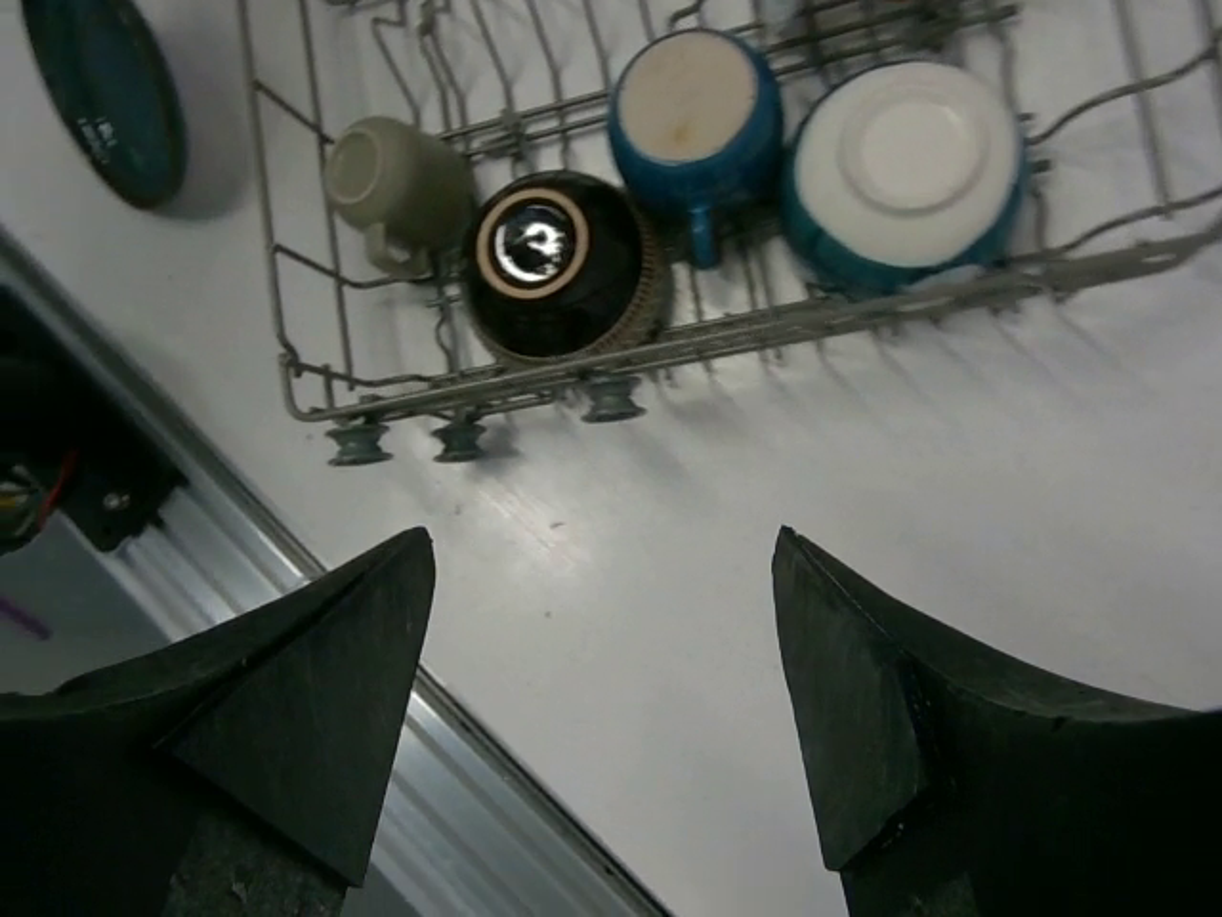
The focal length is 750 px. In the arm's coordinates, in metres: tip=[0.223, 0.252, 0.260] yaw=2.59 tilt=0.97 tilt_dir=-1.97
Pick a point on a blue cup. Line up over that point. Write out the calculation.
Blue cup: pixel (697, 123)
Where the gripper would land: (725, 524)
Offset right in the image: about -0.003 m
Offset up in the image: about 0.180 m
Image right, in the arm's axes = (cos(yaw), sin(yaw)) = (cos(2.59), sin(2.59)) = (-0.852, 0.524)
Image up, in the arm's axes = (-sin(yaw), cos(yaw)) = (-0.524, -0.852)
Move = offset right * image right + offset up * image up = -0.003 * (-0.852, 0.524) + 0.180 * (-0.524, -0.852) = (-0.092, -0.155) m
Goal = tip + move = (0.223, 0.252) + (-0.092, -0.155) = (0.131, 0.097) m
Distance to move = sqrt((-0.092)^2 + (-0.155)^2) = 0.180 m
Lined up before moving (within 0.02 m)? 0.180 >= 0.02, so no
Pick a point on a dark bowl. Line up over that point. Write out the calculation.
Dark bowl: pixel (566, 266)
Where the gripper would land: (725, 524)
Offset right in the image: about -0.065 m
Offset up in the image: about 0.119 m
Image right, in the arm's axes = (cos(yaw), sin(yaw)) = (cos(2.59), sin(2.59)) = (-0.852, 0.524)
Image up, in the arm's axes = (-sin(yaw), cos(yaw)) = (-0.524, -0.852)
Move = offset right * image right + offset up * image up = -0.065 * (-0.852, 0.524) + 0.119 * (-0.524, -0.852) = (-0.007, -0.135) m
Goal = tip + move = (0.223, 0.252) + (-0.007, -0.135) = (0.216, 0.117) m
Distance to move = sqrt((-0.007)^2 + (-0.135)^2) = 0.135 m
Lined up before moving (within 0.02 m)? 0.135 >= 0.02, so no
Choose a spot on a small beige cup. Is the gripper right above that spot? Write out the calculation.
Small beige cup: pixel (396, 182)
Where the gripper would land: (725, 524)
Offset right in the image: about -0.159 m
Offset up in the image: about 0.172 m
Image right, in the arm's axes = (cos(yaw), sin(yaw)) = (cos(2.59), sin(2.59)) = (-0.852, 0.524)
Image up, in the arm's axes = (-sin(yaw), cos(yaw)) = (-0.524, -0.852)
Move = offset right * image right + offset up * image up = -0.159 * (-0.852, 0.524) + 0.172 * (-0.524, -0.852) = (0.045, -0.230) m
Goal = tip + move = (0.223, 0.252) + (0.045, -0.230) = (0.268, 0.022) m
Distance to move = sqrt(0.045^2 + (-0.230)^2) = 0.234 m
Lined up (within 0.02 m)? 0.234 >= 0.02, so no
